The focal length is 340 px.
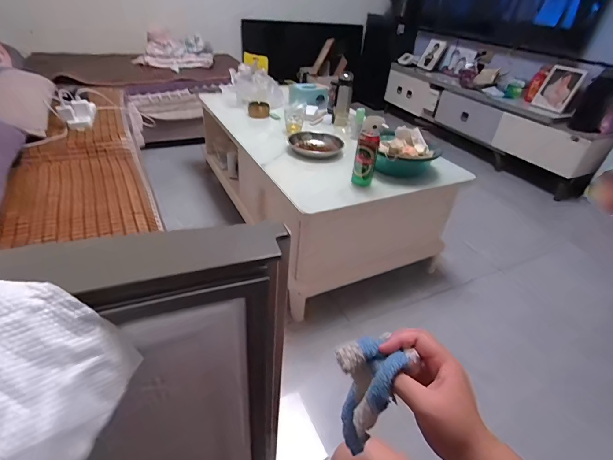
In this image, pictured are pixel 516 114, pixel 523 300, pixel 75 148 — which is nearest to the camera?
pixel 75 148

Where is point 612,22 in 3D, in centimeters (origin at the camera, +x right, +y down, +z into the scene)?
(169.7, -115.2, 186.9)

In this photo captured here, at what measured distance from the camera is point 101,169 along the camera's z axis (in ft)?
3.533

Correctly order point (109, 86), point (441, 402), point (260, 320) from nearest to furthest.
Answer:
point (441, 402), point (260, 320), point (109, 86)

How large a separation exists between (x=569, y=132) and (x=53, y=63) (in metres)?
2.967

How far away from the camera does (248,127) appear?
160.2 centimetres

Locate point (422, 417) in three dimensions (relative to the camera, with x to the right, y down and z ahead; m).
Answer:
(0.100, 0.162, 0.292)

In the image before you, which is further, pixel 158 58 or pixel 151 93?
pixel 158 58

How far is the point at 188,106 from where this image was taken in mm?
2012

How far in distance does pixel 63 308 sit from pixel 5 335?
0.115ft

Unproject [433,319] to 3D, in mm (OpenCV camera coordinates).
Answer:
(490, 345, 1305)

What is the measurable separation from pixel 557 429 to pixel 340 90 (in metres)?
1.817

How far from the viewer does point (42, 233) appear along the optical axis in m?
0.780

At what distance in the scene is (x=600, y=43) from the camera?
78.48 inches

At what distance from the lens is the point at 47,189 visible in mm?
944

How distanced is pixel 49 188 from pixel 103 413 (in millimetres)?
934

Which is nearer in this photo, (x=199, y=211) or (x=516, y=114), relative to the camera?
(x=199, y=211)

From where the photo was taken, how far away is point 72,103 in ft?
4.194

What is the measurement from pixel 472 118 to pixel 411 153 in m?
1.743

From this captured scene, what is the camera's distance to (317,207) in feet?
3.449

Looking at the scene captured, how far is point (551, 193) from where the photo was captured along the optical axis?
6.979 feet

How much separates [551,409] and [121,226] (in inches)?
76.97

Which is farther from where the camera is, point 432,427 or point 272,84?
point 272,84
